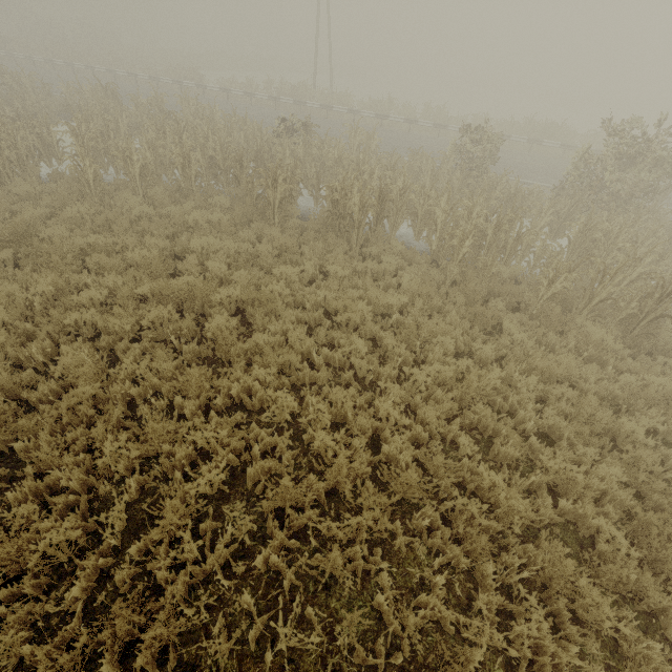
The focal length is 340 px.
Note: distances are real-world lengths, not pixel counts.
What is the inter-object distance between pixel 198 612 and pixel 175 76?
1376 inches

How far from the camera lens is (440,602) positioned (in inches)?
141

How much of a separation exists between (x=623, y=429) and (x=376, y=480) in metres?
4.08

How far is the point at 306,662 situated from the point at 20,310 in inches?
275

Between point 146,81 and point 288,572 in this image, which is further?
point 146,81

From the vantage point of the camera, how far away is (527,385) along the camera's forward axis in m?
6.02

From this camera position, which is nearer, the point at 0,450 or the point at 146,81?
the point at 0,450

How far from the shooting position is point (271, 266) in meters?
8.38

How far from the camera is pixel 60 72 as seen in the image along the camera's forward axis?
27.3m

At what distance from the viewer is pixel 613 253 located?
8797 mm

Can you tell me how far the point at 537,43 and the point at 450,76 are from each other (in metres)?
21.7

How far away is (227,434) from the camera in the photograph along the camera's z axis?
4.87 metres

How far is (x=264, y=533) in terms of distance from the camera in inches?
161

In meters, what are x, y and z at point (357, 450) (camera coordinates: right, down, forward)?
(0.31, 1.63, 4.77)

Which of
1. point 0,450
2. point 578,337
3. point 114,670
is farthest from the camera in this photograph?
point 578,337

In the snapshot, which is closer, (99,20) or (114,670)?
(114,670)

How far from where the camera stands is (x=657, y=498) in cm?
475

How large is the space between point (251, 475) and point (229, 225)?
281 inches

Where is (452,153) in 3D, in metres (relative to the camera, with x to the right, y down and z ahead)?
(4.69, -7.36, 13.58)

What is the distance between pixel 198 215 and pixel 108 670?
29.7 feet

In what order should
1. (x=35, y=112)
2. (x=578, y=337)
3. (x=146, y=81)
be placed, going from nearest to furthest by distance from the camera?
1. (x=578, y=337)
2. (x=35, y=112)
3. (x=146, y=81)

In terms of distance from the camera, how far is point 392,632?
3.53 meters

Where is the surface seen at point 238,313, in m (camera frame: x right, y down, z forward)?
(-2.08, -0.48, 7.21)
